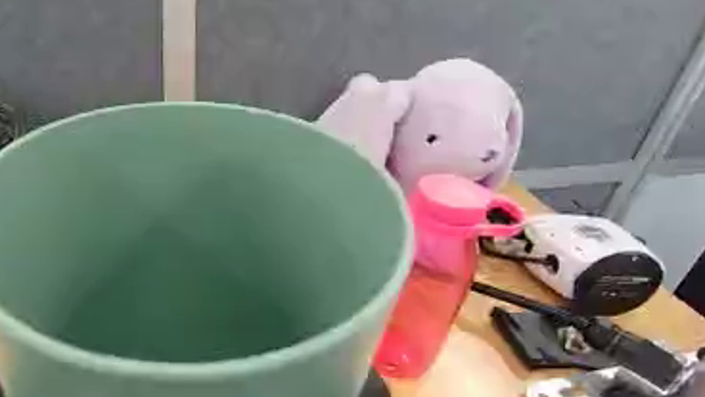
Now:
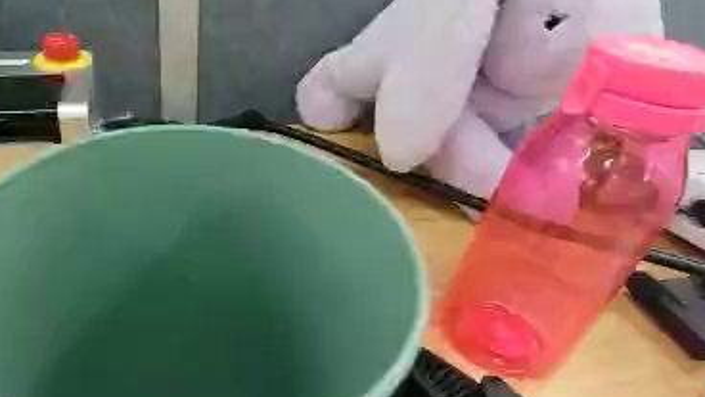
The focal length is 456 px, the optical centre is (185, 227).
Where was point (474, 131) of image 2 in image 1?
hidden
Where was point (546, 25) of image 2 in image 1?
[428, 141]
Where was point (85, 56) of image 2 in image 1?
hidden
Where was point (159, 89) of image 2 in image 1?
hidden
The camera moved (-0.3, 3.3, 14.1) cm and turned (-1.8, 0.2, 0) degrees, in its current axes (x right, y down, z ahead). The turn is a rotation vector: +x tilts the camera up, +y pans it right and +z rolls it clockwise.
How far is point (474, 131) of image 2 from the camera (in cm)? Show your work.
Match in image 1: hidden, so can't triangulate
Depth ≈ 36.0 cm
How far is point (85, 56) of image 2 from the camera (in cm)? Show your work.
Match in image 1: hidden, so can't triangulate
Depth ≈ 37.9 cm
